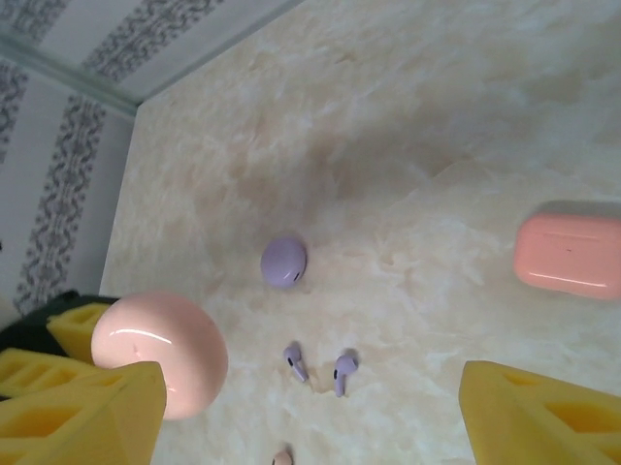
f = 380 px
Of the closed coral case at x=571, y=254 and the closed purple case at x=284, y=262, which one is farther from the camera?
closed purple case
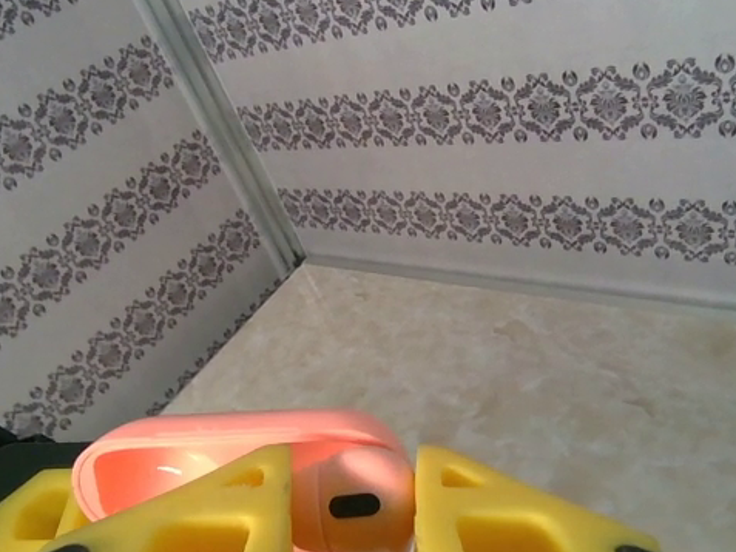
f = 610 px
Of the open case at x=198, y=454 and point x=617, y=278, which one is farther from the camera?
point x=617, y=278
